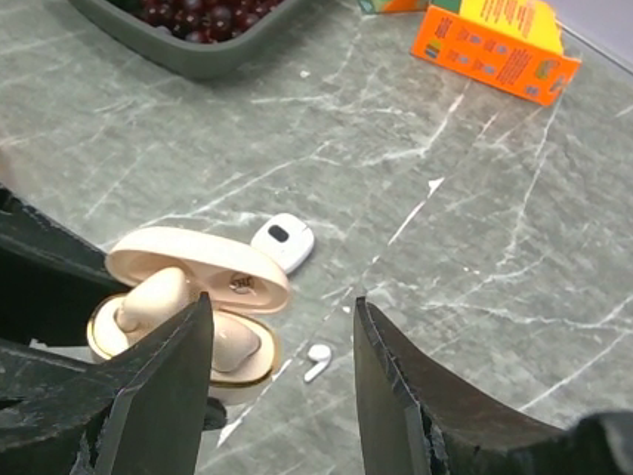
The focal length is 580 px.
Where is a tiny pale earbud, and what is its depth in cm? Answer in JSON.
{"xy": [160, 298], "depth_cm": 15.7}
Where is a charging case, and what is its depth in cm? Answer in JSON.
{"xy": [241, 280], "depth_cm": 17.1}
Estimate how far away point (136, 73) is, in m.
0.57
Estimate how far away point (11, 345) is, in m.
0.15
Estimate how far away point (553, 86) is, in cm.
60.4
